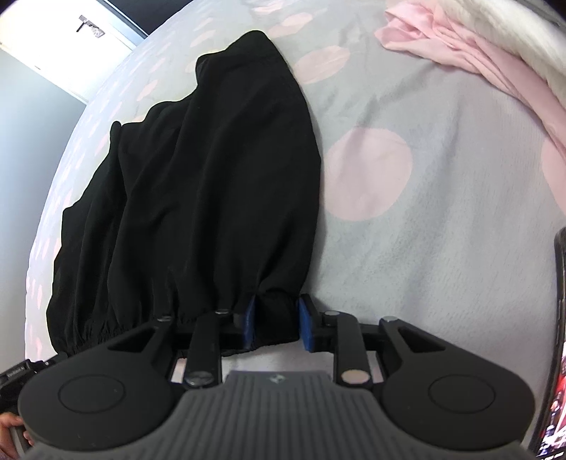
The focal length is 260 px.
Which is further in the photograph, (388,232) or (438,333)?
(388,232)

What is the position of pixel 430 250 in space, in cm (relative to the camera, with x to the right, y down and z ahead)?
(8.8, 0.7, 13.7)

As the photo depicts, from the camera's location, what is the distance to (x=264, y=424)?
0.041m

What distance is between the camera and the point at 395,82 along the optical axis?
0.180 m

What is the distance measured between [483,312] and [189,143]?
26.2cm

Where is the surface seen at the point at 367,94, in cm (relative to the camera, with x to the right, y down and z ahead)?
(7.2, -12.1, 19.0)

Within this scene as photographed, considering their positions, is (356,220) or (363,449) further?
(356,220)

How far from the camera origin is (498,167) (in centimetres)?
12.5

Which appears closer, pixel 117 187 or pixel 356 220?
pixel 356 220

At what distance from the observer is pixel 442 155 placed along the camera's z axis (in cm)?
14.7

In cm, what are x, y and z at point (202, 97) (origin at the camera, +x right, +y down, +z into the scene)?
(-7.8, -13.9, 22.5)

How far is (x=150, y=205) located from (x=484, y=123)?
28.3 cm

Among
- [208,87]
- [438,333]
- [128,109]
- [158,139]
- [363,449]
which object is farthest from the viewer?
[128,109]

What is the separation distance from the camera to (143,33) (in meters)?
1.423

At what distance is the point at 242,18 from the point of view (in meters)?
0.386

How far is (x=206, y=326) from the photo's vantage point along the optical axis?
8.4 centimetres

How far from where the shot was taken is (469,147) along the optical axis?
0.455ft

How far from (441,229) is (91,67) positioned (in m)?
2.662

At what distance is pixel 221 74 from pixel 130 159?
0.157 m

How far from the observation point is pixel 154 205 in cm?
21.2

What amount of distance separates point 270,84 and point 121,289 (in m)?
0.222

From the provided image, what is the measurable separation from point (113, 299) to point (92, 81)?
2.571 metres

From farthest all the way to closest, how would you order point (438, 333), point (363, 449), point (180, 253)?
point (180, 253) > point (438, 333) > point (363, 449)
